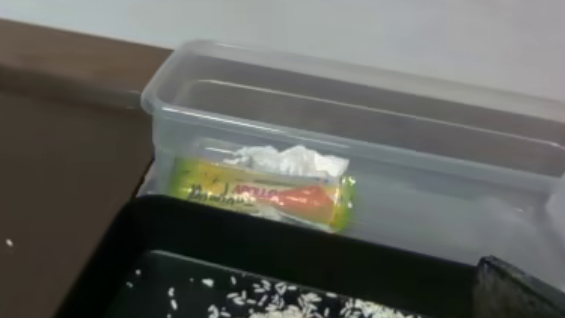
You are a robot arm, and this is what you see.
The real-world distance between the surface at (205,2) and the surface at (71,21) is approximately 18.7 centimetres.
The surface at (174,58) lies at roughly 34.8 centimetres from the camera.
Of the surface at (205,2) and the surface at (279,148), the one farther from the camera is the surface at (205,2).
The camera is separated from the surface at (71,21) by 60.6 centimetres.
